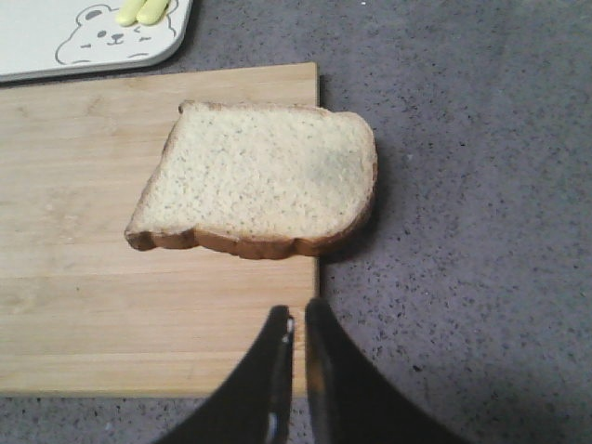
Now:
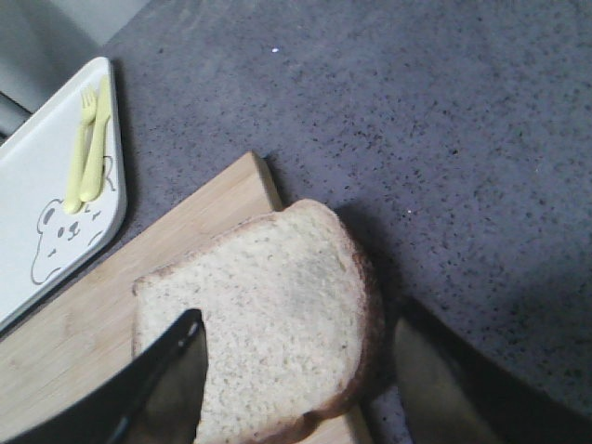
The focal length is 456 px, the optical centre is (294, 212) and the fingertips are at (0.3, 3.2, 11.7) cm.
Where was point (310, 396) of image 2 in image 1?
[305, 230]
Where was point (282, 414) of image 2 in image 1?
[278, 233]
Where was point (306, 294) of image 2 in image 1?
[327, 172]
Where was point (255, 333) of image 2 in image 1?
[277, 178]
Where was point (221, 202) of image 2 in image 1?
[274, 86]
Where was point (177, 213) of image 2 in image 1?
[233, 74]
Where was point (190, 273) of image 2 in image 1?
[237, 117]
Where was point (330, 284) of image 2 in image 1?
[348, 174]
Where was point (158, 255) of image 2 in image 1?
[202, 96]
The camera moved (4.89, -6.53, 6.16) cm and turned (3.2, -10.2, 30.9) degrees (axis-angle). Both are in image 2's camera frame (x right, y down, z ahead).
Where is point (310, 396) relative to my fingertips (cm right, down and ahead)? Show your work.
Match in image 1: (305, 230)
Lens distortion: small
Corrected for the turn = (305, 230) rotated by (-3.2, 10.2, -30.9) degrees = (398, 225)
Parallax in y = 225 − 396 = -171 px
Pixels from centre = 225 − 212 = 13 px
Depth = (focal length × move down − pixels from centre × move ahead) / parallax = (456 × (-6.53) − 13 × 6.16) / (-171) = (-2977.68 − 80.08) / (-171) = -3057.76 / (-171) = 17.9 cm
Right of the camera = (x − centre x) × depth / focal length = (310 − 294) × 17.9 / 456 = 0.6 cm
Down from the camera = (y − centre y) × depth / focal length = (396 − 212) × 17.9 / 456 = 7.2 cm
Offset = (right, down, depth) − fingertips = (0.6, 7.2, 17.9) − (0.3, 3.2, 11.7) = (0.3, 4.0, 6.2) cm
Between the fingers? no
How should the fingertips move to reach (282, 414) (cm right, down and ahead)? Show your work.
Match in image 1: (278, 233)
Lens distortion: small
Corrected for the turn = (278, 233) rotated by (-3.2, 10.2, -30.9) degrees = (376, 242)
Parallax in y = 242 − 414 = -172 px
Pixels from centre = 242 − 212 = 30 px
Depth = (focal length × move down − pixels from centre × move ahead) / parallax = (456 × (-6.53) − 30 × 6.16) / (-172) = (-2977.68 − 184.8) / (-172) = -3162.48 / (-172) = 18.4 cm
Right of the camera = (x − centre x) × depth / focal length = (282 − 294) × 18.4 / 456 = -0.5 cm
Down from the camera = (y − centre y) × depth / focal length = (414 − 212) × 18.4 / 456 = 8.2 cm
Offset = (right, down, depth) − fingertips = (-0.5, 8.2, 18.4) − (0.3, 3.2, 11.7) = (-0.8, 5.0, 6.7) cm
Between the fingers? no
